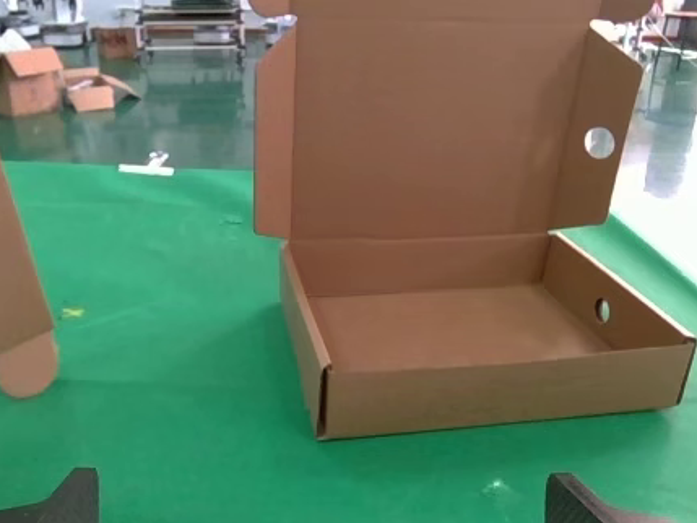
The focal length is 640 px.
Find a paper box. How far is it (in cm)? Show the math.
Position in the image: (17, 78)
Edge pixels: (13, 116), (14, 53)
Apparent span = √((14 - 13)² + (116 - 53)²) = 63 px
Actual span ≈ 30.0 cm
Depth = focal length · actual span / apparent span = 640 · 30.0 / 63 = 304.8 cm
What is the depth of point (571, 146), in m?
0.49
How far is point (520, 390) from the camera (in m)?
0.38
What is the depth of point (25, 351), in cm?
39.6
